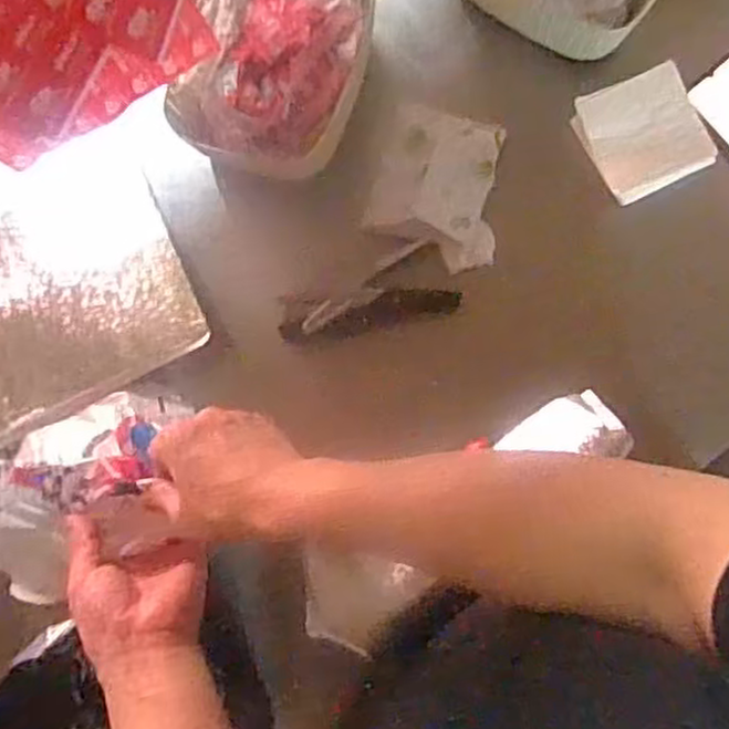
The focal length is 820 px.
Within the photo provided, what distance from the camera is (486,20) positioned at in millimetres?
795

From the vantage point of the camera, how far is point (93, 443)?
725 millimetres

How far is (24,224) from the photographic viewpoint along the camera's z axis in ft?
2.60

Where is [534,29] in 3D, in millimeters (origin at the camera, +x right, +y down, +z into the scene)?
(171, -337, 780)

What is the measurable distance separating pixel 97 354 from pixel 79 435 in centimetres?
7.3

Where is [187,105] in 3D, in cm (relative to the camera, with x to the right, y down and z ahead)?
(-15.0, -22.7, 71.1)

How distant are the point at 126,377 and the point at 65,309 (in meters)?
0.09

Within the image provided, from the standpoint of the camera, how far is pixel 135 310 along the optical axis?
30.01 inches

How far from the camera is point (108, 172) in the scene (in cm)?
80.1

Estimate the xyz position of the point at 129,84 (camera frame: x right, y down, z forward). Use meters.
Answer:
(-0.133, -0.163, 0.475)

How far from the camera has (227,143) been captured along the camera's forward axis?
28.73 inches

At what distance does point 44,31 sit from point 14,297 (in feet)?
1.41

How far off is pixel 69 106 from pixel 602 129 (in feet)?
1.63

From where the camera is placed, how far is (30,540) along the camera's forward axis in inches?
31.13

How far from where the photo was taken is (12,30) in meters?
0.39

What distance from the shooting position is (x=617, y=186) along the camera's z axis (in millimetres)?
740

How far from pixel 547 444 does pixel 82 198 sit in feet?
1.61
